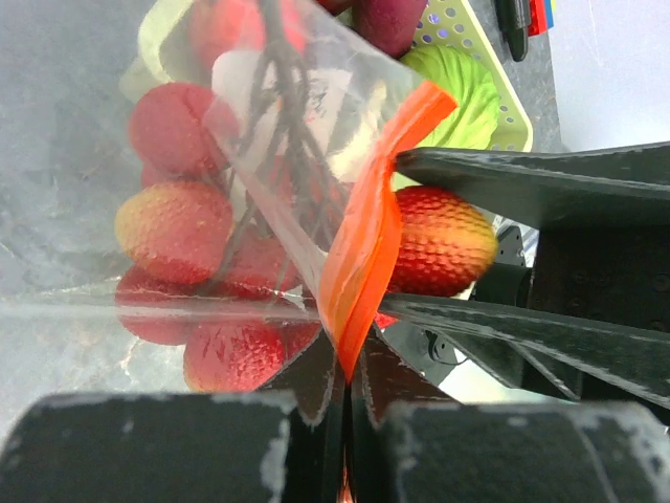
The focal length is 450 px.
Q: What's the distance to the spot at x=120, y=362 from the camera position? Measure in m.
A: 0.285
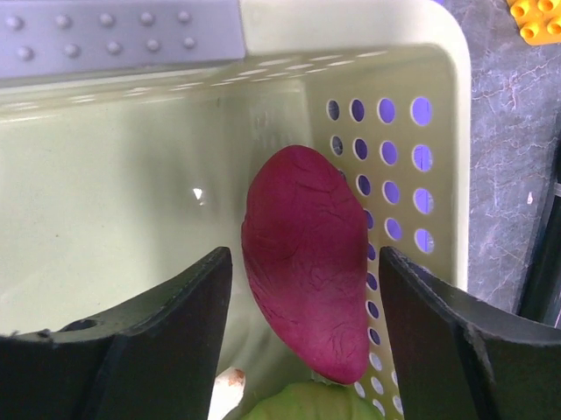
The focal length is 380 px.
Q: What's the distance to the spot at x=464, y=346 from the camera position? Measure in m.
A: 0.066
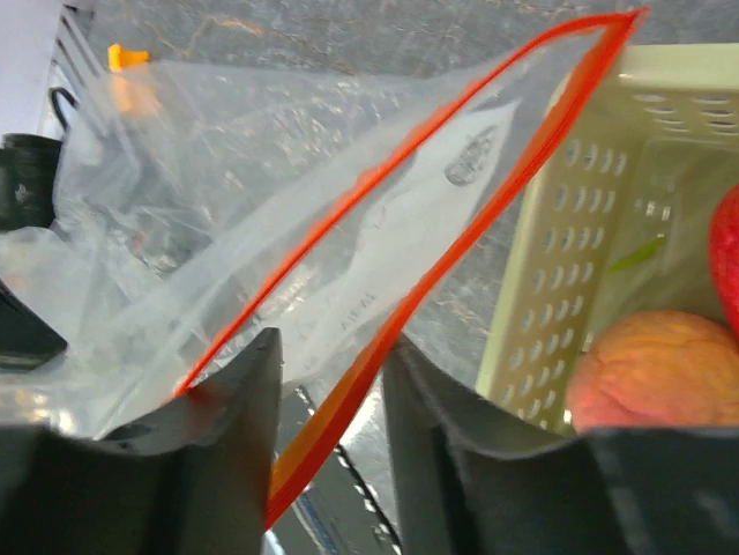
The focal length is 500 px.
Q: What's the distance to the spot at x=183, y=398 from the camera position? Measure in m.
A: 0.088
